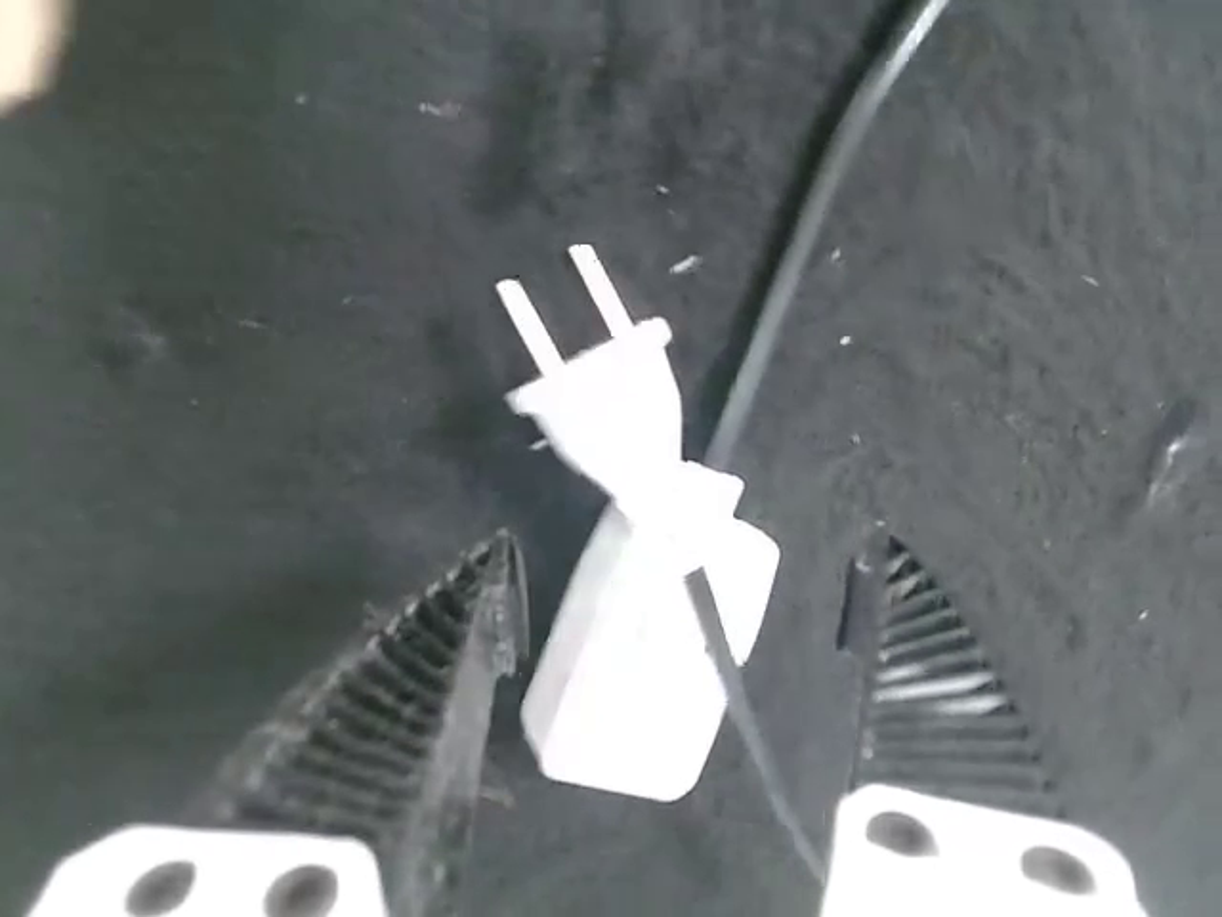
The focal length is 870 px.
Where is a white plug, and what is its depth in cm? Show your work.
Location: (625, 698)
Edges: (632, 324), (659, 799)
Size in the image = √((659 - 632)² + (799 - 324)²) = 476 px
Physical size ≈ 8.4 cm
Distance from the camera = focal length × physical size / size in the image = 870 × 8.4 / 476 = 15.4 cm
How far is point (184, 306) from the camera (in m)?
0.13
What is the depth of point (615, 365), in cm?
13.6
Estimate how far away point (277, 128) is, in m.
0.13
